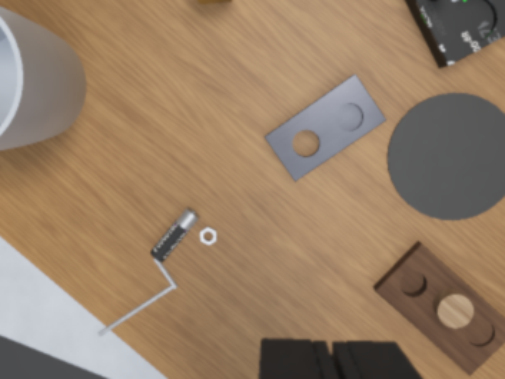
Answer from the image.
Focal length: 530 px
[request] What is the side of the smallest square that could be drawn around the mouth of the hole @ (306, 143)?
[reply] approx. 0.9 in
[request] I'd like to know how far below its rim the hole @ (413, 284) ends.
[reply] approx. 0.4 in
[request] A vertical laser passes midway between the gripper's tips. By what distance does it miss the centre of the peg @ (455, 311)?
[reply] approx. 6.4 in
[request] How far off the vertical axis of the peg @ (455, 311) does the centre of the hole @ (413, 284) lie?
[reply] approx. 1.3 in
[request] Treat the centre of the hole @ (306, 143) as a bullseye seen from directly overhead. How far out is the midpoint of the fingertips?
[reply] approx. 1.0 in
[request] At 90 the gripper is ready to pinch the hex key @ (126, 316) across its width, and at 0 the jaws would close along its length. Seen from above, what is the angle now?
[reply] approx. 36 degrees
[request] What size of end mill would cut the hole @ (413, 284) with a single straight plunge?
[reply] approx. 0.8 in
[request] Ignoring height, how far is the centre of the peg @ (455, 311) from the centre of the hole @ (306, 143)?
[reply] approx. 6.8 in
